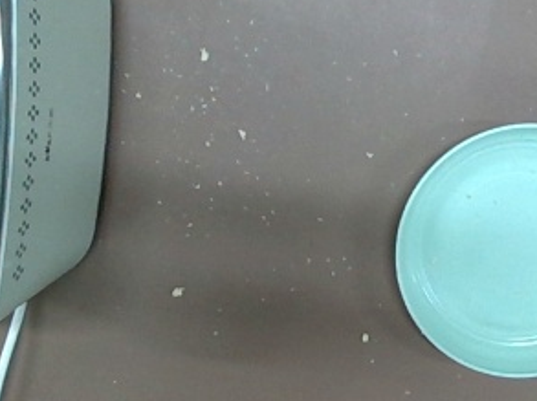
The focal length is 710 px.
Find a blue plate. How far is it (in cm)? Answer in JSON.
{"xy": [526, 233], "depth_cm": 55.4}
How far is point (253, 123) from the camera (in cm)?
54.1
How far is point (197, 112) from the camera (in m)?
0.538
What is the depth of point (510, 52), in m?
0.542
